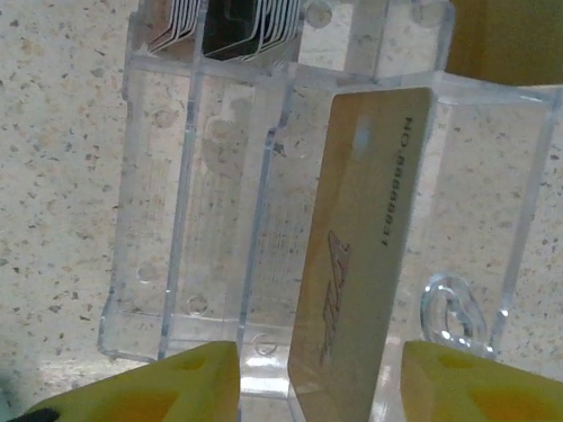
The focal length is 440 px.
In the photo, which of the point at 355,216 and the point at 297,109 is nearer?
the point at 355,216

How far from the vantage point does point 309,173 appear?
0.17 meters

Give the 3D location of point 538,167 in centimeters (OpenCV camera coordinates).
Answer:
(10.6, -1.8, 17.4)

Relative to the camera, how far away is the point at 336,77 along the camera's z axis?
166 mm

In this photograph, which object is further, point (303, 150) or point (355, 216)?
point (303, 150)

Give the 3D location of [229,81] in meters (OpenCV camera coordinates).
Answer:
(-0.020, -0.049, 0.167)

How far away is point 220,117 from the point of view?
6.68 inches

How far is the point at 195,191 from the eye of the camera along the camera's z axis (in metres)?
0.17

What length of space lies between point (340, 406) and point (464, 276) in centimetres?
11.0

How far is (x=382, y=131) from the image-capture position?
91 mm

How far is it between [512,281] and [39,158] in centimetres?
19.8

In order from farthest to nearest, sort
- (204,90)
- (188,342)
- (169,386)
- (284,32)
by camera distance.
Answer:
(188,342)
(204,90)
(284,32)
(169,386)

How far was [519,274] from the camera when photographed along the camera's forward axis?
7.20 inches

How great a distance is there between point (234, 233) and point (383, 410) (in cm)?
10.3

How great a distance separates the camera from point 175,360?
0.08 metres

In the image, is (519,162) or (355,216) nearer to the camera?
(355,216)

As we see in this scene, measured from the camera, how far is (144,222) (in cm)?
17.7

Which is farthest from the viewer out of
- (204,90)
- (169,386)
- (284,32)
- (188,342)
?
(188,342)

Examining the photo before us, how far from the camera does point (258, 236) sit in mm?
179

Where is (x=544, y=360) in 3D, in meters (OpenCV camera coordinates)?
(0.119, 0.068, 0.191)

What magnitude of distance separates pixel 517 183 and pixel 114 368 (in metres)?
0.18

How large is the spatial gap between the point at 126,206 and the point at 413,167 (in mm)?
131
